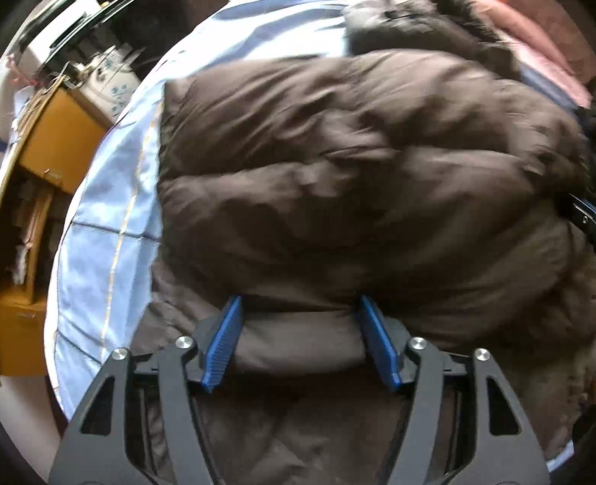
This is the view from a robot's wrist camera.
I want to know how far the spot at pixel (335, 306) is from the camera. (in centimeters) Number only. 12.1
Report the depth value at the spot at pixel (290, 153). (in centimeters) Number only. 11.2
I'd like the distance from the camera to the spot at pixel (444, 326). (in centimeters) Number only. 10.0
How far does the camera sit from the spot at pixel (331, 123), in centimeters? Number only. 10.4
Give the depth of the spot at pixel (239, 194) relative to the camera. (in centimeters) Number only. 11.2
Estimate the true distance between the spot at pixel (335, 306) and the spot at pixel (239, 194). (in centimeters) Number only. 7.7
